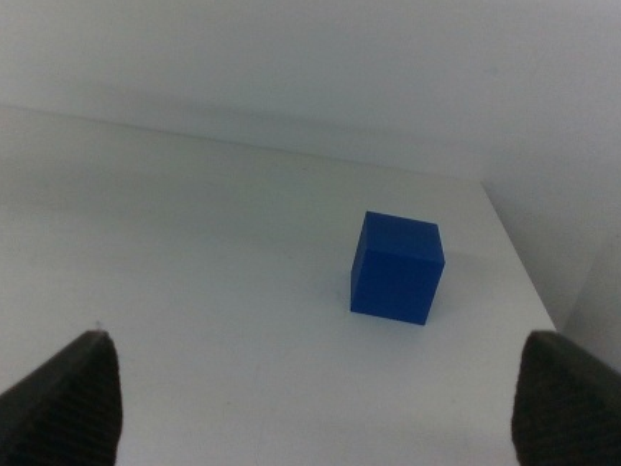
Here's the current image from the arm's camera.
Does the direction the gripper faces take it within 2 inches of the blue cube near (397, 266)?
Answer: Nope.
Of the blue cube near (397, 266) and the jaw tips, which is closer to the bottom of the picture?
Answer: The jaw tips.
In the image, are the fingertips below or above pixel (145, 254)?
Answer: Below.
